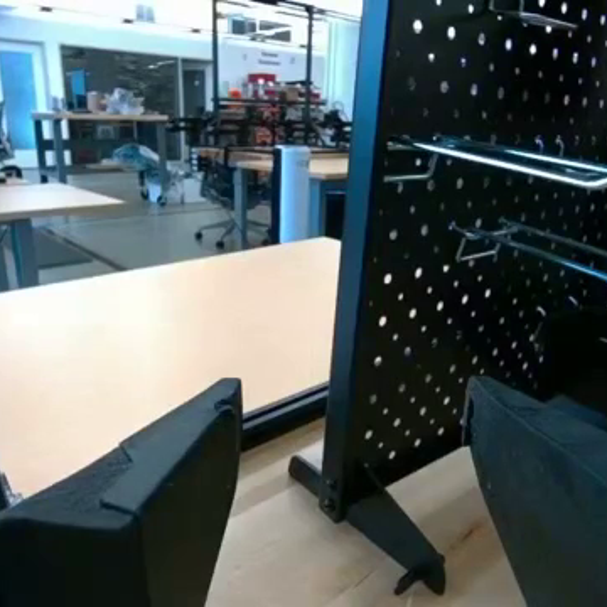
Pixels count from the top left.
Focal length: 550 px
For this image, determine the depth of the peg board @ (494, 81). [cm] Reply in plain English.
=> From the look of it, the peg board @ (494, 81) is 30.3cm from the camera.
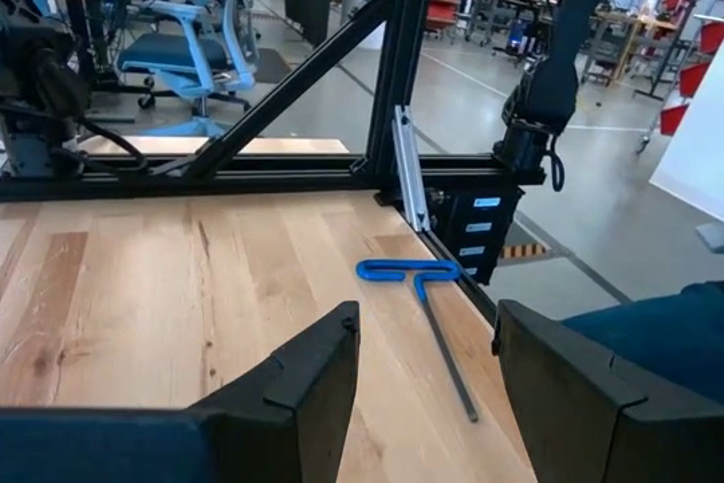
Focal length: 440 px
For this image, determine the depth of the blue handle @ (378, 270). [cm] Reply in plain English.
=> From the look of it, the blue handle @ (378, 270) is 41.9cm from the camera.
